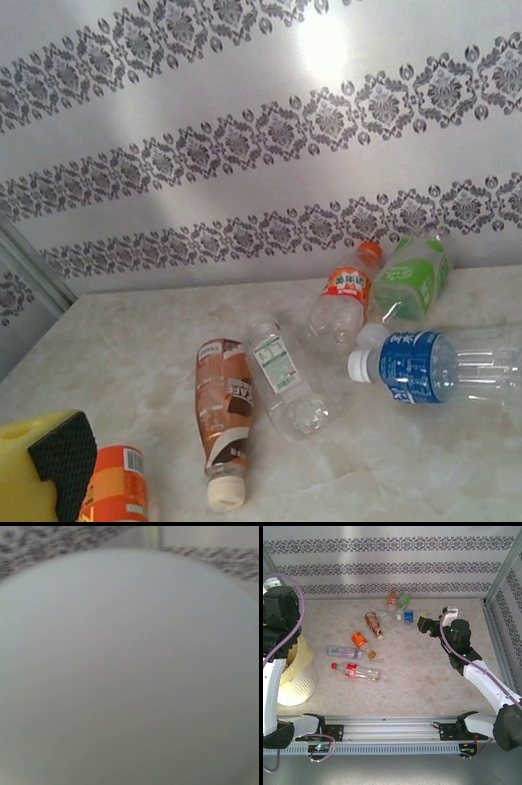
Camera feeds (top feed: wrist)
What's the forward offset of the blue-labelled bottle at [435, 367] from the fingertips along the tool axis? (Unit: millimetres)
Estimated 222 mm.

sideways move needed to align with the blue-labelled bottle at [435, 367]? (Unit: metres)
Maybe 0.103 m to the right.

